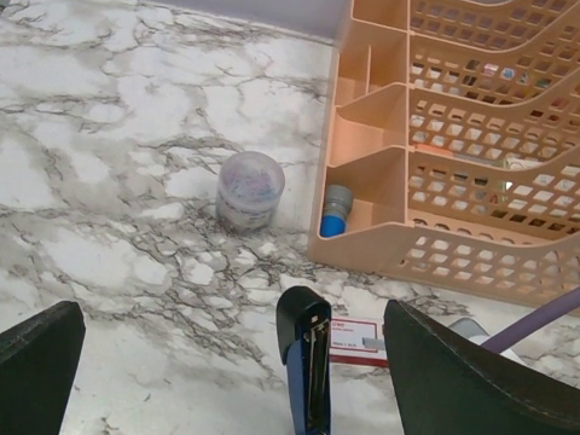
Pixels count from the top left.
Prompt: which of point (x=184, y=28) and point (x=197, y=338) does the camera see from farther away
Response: Point (x=184, y=28) is further.

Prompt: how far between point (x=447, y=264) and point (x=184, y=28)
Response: They're about 0.409 m apart.

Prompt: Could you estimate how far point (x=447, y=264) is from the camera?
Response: Close to 0.474 m.

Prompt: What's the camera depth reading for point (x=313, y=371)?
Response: About 0.333 m from the camera.

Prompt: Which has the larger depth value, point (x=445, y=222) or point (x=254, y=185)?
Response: Point (x=445, y=222) is further.

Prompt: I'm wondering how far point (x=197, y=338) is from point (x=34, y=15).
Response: My estimate is 0.430 m.

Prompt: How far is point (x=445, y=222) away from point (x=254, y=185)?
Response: Best guess: 0.209 m.

